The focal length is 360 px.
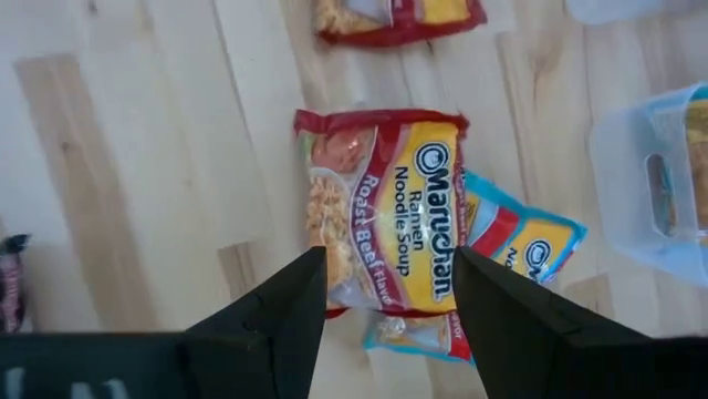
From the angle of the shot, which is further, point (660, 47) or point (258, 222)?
point (660, 47)

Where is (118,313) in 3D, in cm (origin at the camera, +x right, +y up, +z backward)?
(-16.5, -7.6, -24.4)

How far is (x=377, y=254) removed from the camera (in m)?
0.240

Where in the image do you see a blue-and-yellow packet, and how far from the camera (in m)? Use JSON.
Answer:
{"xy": [531, 239], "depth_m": 0.254}

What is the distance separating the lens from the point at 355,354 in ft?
0.905

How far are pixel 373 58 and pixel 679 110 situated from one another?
0.793ft

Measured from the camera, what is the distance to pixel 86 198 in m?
0.236

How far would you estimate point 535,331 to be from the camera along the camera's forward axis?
65 mm

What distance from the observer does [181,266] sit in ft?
0.815

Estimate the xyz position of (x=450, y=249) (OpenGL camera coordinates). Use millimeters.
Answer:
(60, -31, -235)

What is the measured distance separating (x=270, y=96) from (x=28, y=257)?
0.192 metres

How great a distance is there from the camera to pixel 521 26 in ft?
0.951

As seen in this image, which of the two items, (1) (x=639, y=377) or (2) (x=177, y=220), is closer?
(1) (x=639, y=377)

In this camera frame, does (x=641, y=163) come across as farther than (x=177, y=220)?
Yes

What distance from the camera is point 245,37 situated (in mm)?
245

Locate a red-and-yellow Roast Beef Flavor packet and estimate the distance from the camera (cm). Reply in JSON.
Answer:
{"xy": [381, 216], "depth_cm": 23.6}

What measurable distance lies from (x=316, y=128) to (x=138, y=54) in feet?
0.413

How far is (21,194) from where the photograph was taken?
231mm

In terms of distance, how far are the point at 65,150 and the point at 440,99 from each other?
268 millimetres
